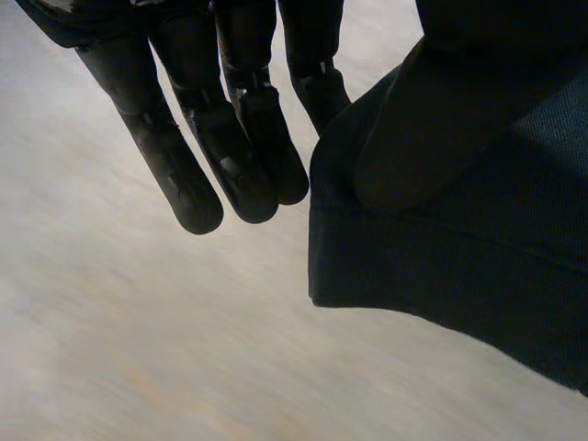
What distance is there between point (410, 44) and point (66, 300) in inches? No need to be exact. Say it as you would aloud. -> Twenty-nine inches
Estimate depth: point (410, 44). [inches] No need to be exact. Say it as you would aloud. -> Twenty-seven inches
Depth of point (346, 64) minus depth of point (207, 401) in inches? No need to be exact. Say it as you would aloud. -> Nine inches
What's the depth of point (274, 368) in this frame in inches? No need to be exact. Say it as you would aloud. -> Nineteen inches
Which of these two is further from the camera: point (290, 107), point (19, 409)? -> Point (290, 107)
